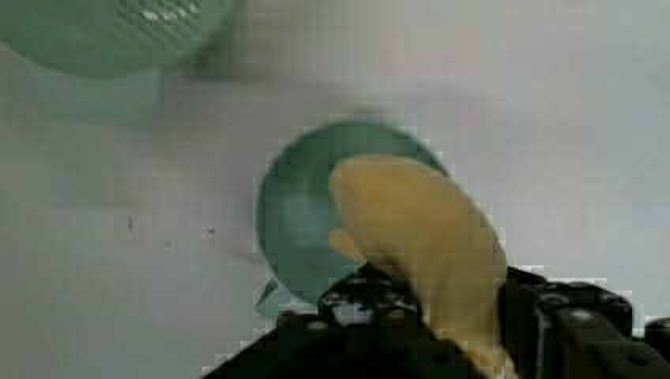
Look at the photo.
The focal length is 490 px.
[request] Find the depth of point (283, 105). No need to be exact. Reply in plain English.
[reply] In this image, the depth of point (283, 105) is roughly 37 cm.
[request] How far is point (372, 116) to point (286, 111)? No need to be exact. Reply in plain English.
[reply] Taking depth into account, point (372, 116) and point (286, 111) are 6 cm apart.
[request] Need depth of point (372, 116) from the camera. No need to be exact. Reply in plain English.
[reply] Along the camera's viewing axis, point (372, 116) is 37 cm out.
